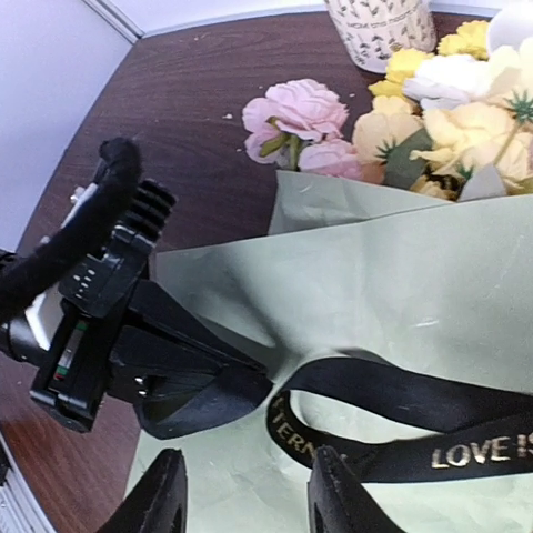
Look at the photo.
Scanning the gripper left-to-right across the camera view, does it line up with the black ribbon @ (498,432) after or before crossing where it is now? after
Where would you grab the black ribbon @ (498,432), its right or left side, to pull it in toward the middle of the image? left
